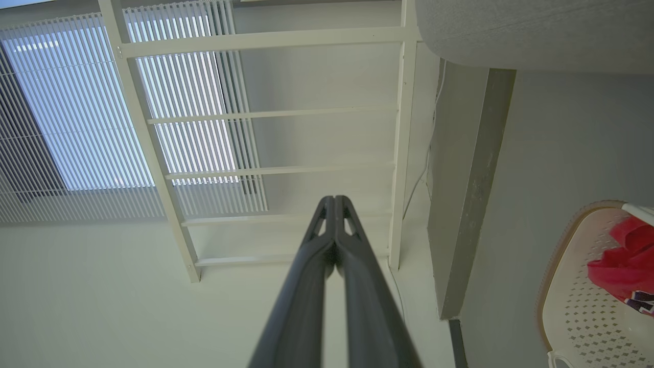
the basket at pixel (577,286) camera range = 38.6 cm.
range to pixel (194,286) = 106.9 cm.
real distance pixel (125,138) to the basket at pixel (577,286) = 151.1 cm.
pixel (469,287) camera distance = 89.5 cm.
pixel (283,157) range from camera = 110.6 cm.
sensor-to-pixel (251,221) distance = 99.1 cm.
pixel (216,121) z distance from camera = 89.2 cm.
